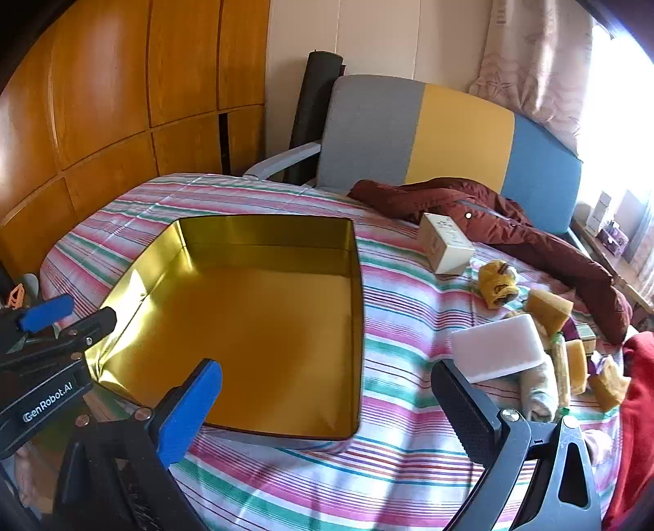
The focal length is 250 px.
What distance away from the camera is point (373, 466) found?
160 mm

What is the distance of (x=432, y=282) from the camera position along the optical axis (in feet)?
1.09

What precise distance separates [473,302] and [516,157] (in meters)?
0.80

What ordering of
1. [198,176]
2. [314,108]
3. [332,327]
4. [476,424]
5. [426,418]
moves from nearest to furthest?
[476,424]
[426,418]
[332,327]
[198,176]
[314,108]

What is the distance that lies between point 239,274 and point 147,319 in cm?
13.5

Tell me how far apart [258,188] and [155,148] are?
1.964 feet

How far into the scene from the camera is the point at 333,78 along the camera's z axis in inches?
33.04

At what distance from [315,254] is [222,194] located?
1.032ft

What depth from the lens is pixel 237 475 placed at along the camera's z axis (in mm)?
145

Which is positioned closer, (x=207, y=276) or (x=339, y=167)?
(x=207, y=276)

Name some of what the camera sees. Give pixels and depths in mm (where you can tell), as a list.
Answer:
- white block [496, 347]: 200 mm
- rolled cloth [541, 387]
- maroon jacket [510, 233]: 387 mm
- empty gold tin box [355, 294]
- wooden wardrobe [122, 90]
- yellow plush toy [496, 283]: 283 mm

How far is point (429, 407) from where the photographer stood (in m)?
0.20

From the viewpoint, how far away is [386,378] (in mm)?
219

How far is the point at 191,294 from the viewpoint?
0.28 meters

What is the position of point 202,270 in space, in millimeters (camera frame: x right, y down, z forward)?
(-170, -22, 317)

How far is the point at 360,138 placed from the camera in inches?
34.08

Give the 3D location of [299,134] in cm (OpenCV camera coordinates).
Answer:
(-12.1, -69.4, 99.9)
